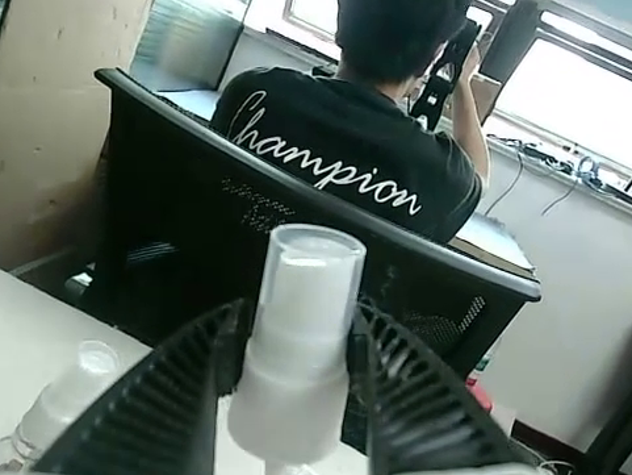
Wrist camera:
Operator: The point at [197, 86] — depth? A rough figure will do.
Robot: About 201 centimetres from the camera.
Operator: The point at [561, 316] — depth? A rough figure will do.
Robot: About 209 centimetres from the camera.
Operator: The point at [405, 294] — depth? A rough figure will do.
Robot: About 58 centimetres from the camera.
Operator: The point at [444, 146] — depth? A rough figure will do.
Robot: About 87 centimetres from the camera.
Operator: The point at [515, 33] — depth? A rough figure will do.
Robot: About 213 centimetres from the camera.
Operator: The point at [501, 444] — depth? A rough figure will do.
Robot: About 9 centimetres from the camera.
